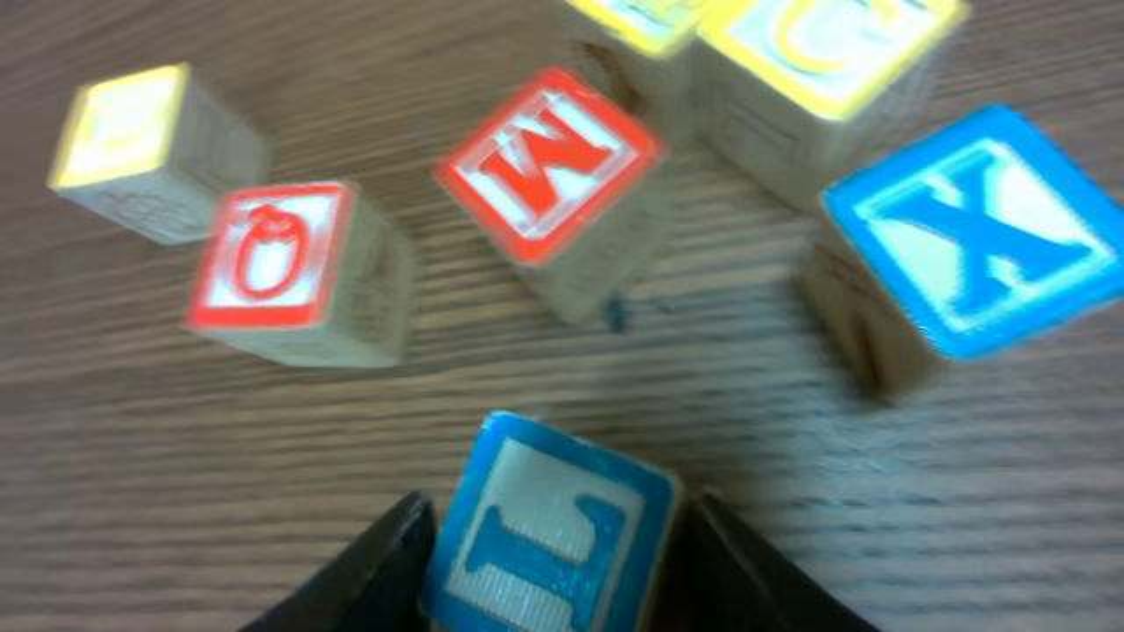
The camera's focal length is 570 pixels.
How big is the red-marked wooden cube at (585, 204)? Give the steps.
Actual size: about 4.1 cm
Opposite edges: (498, 111), (642, 265)
Apparent size = sqrt((642 - 498)^2 + (265 - 111)^2) = 211 px
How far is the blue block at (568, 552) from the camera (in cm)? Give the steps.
Actual size: about 2.9 cm
Opposite edges: (450, 509), (650, 582)
Apparent size = sqrt((650 - 450)^2 + (582 - 509)^2) = 213 px
Distance = focal length * actual size / apparent size = 570 * 2.9 / 213 = 7.8 cm
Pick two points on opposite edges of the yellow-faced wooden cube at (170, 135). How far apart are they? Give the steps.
Actual size: about 4.3 cm
Opposite edges: (126, 227), (198, 78)
Apparent size = sqrt((198 - 126)^2 + (227 - 78)^2) = 165 px
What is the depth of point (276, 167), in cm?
15.9
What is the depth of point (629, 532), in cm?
7.6
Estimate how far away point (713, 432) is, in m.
0.107
